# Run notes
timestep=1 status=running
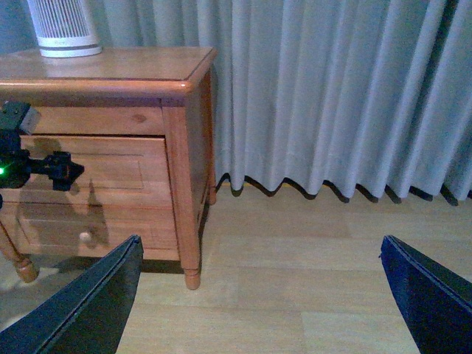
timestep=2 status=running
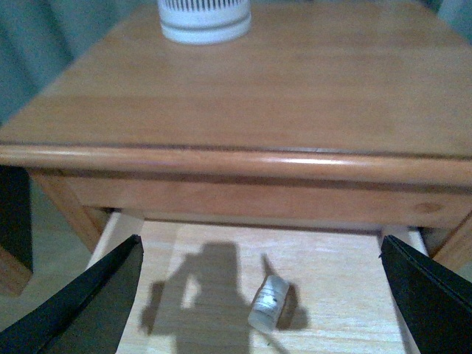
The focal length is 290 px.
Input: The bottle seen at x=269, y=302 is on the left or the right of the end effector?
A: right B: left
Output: A
